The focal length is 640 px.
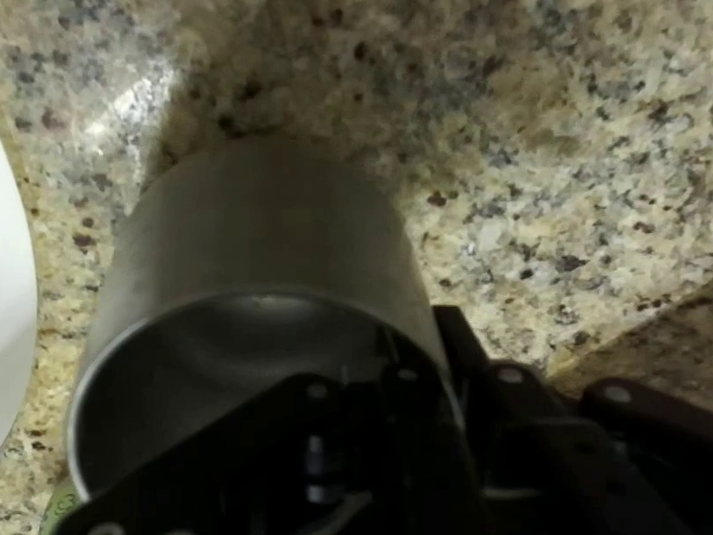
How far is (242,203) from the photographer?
0.16 metres

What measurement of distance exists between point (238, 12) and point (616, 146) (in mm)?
138

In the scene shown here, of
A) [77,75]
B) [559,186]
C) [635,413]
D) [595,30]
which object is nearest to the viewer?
[635,413]

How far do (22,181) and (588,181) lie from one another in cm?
19.6

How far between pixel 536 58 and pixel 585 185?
5.3 cm

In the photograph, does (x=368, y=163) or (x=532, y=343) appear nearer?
(x=368, y=163)

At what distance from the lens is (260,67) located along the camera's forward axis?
199mm

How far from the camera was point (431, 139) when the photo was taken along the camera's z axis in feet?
0.73

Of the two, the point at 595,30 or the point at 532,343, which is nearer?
the point at 595,30

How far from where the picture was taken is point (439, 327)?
0.17 metres

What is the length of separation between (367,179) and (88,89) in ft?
0.30

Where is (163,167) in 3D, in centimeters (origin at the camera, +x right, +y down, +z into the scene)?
(-6.4, -3.3, 21.0)

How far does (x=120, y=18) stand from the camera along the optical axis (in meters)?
0.18

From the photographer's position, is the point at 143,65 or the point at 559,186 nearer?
the point at 143,65

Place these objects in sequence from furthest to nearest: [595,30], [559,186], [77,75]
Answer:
[559,186] > [595,30] > [77,75]

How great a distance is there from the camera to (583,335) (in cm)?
27.9

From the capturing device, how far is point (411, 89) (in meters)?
0.21

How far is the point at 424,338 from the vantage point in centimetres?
14.1

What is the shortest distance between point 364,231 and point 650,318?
6.62 inches

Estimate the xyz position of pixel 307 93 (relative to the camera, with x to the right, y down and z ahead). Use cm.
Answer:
(-1.6, -5.6, 20.6)

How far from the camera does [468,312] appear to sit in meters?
0.26

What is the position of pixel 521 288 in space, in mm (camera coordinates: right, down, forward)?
(65, 8, 261)

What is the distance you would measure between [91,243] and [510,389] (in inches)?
6.18
